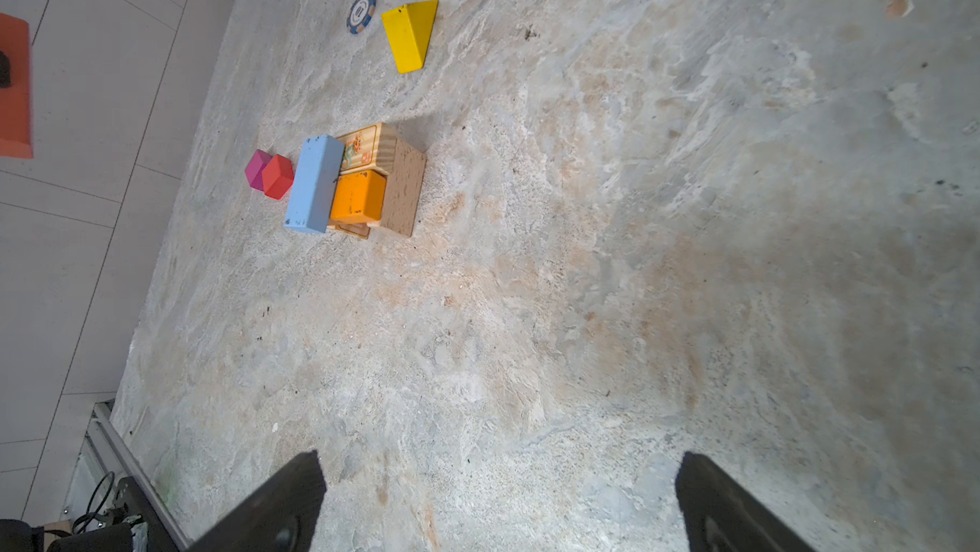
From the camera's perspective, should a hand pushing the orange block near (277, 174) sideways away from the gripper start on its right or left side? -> Right.
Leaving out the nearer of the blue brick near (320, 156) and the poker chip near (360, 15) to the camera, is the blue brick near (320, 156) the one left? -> No.
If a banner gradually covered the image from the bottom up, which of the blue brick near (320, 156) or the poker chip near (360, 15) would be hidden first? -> The blue brick.
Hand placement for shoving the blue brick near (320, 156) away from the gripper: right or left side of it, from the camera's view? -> Right.
